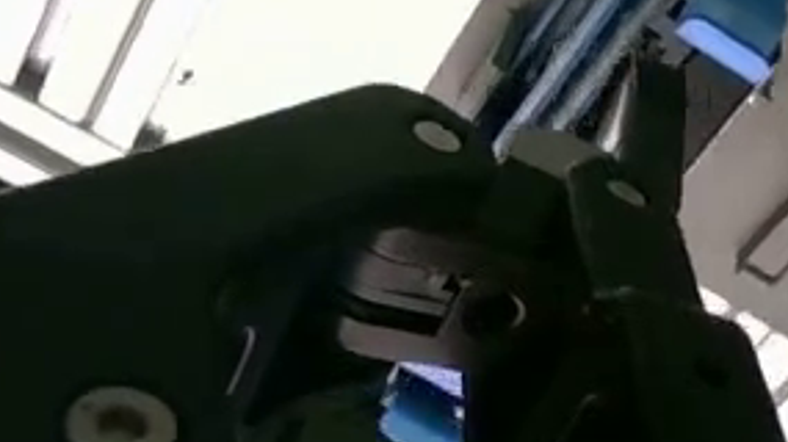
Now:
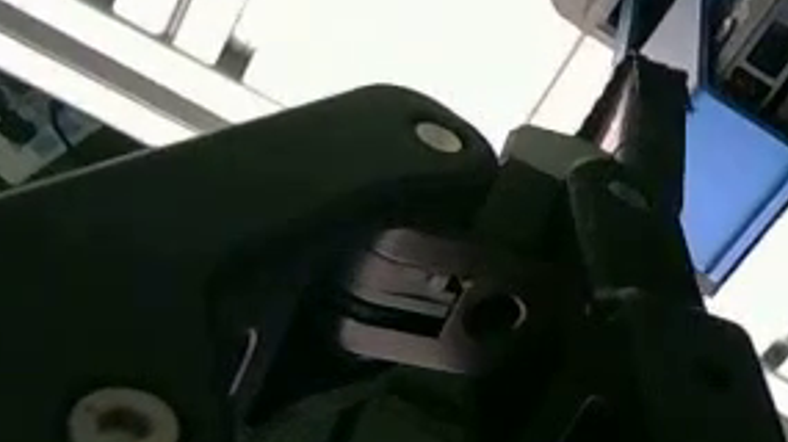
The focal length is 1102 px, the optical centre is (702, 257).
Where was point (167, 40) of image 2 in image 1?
[86, 126]
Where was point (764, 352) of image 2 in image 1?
hidden
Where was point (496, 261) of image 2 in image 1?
on the gripper
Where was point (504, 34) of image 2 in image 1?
hidden
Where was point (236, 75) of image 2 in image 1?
hidden
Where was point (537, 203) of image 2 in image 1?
on the gripper
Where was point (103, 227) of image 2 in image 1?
on the gripper
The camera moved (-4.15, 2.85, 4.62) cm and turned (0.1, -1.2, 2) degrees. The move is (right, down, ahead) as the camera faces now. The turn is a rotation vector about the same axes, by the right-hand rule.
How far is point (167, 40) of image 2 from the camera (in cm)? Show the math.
Same point in image 1: (86, 126)
Lens distortion: small
Corrected for the turn = (86, 126) rotated by (-0.1, 1.2, -2) degrees = (112, 150)
Shift in y = 150 − 40 = 110 px
Pixels from centre = 150 − 257 = -107 px
Depth = (focal length × move down − pixels from centre × move ahead) / shift = (1102 × 2.85 − (-107) × 4.62) / 110 = (3140.7 − (-494.34)) / 110 = 3635.04 / 110 = 33.0 cm
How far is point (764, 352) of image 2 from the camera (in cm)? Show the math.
Same point in image 1: hidden, so can't triangulate
Estimated depth ≈ 38.8 cm
